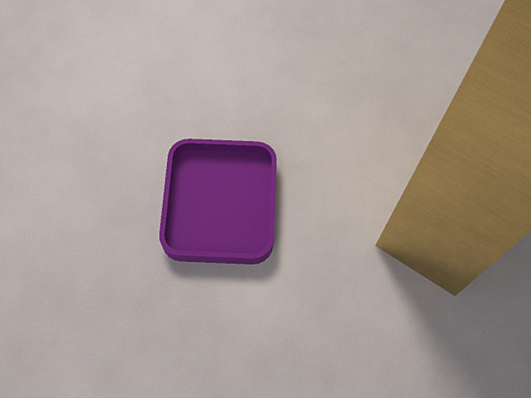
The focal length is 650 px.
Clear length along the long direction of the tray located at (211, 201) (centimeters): 6.8
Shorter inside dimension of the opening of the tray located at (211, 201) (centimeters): 6.0
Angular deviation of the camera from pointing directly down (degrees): 22
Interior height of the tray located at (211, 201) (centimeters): 0.9
